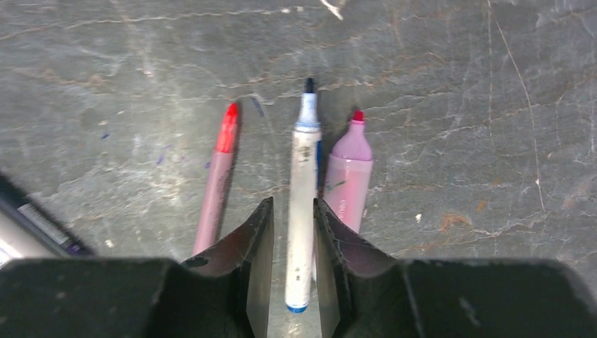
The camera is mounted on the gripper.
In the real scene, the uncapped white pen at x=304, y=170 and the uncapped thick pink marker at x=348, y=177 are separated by 0.9 in, point to point.
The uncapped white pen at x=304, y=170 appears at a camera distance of 6.3 in.
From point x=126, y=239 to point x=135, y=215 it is 0.7 in.
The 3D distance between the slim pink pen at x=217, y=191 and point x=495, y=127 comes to 6.4 in.
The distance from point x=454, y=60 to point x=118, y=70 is 6.9 in.
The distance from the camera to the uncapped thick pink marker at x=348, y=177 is 6.3 in.
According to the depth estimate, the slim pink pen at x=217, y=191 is 6.9 in from the camera.
